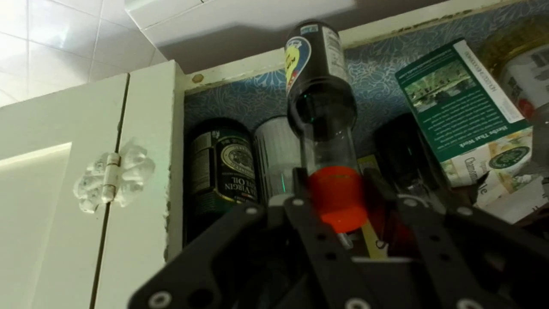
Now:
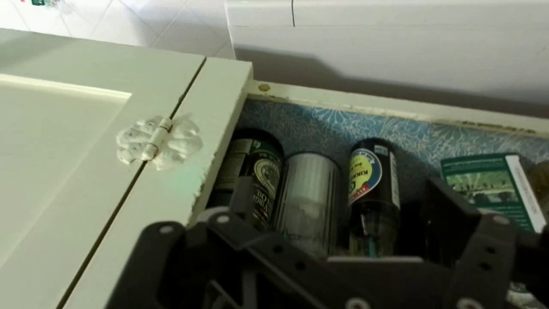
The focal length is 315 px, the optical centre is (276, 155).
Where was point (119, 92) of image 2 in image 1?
[59, 146]
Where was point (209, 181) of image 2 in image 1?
[174, 196]
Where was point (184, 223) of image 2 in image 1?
[163, 245]
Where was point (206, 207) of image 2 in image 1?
[192, 214]
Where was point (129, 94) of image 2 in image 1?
[69, 143]
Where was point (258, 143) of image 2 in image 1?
[217, 133]
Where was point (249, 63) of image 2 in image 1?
[172, 61]
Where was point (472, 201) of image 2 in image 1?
[434, 103]
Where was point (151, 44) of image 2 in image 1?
[89, 72]
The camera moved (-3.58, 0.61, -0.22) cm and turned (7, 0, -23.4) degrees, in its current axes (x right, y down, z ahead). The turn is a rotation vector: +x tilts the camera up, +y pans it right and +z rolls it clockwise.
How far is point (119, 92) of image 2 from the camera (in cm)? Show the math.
Same point in image 1: (59, 146)
Lens distortion: small
Without the rotation = (59, 146) rotated by (-7, 0, 23.4) degrees = (75, 99)
Shift in x = 75 - 119 = -44 px
Pixels from centre = 75 - 276 = -201 px
Depth = (focal length * move right - pixels from centre * move ahead) / shift = (315 * (-3.58) - (-201) * (-0.22)) / (-44) = (-1127.7 - 44.22) / (-44) = -1171.92 / (-44) = 26.6 cm
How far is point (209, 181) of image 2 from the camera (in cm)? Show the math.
Same point in image 1: (174, 196)
Lens distortion: small
Without the rotation = (174, 196) rotated by (-7, 0, 23.4) degrees = (157, 190)
Shift in x = 157 - 209 = -52 px
Pixels from centre = 157 - 276 = -119 px
Depth = (focal length * move right - pixels from centre * move ahead) / shift = (315 * (-3.58) - (-119) * (-0.22)) / (-52) = (-1127.7 - 26.18) / (-52) = -1153.88 / (-52) = 22.2 cm
